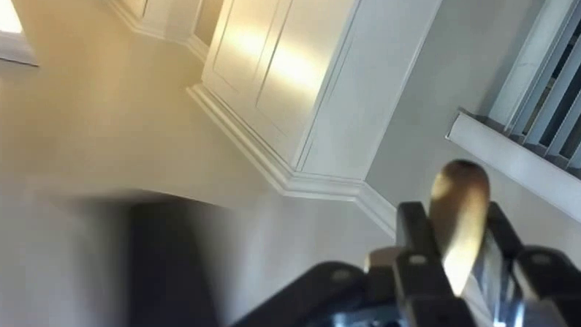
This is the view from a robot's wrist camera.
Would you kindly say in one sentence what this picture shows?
It shows a tilted view of the upper part of a pale room, with a black gripper and a rounded brown object in the foreground.

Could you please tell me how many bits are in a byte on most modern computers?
Eight bits

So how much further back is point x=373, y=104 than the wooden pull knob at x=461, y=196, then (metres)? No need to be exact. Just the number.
1.7

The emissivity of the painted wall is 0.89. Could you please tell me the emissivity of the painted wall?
The emissivity of the painted wall is 0.89.

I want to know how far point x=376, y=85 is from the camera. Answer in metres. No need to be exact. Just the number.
1.8

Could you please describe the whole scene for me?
The view is tilted and looks up at the top of a room, with pale cabinet-like panels edged by white molding and a plain, softly lit surface beside them. On the right is a white-framed opening with slats. A black gripper at the lower right is by a rounded brown piece that looks wooden, and a dark blurred shape sits at the lower left.

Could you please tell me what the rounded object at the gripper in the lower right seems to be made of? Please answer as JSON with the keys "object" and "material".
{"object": "rounded object at the gripper", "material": "wood"}

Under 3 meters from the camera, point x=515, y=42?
Yes

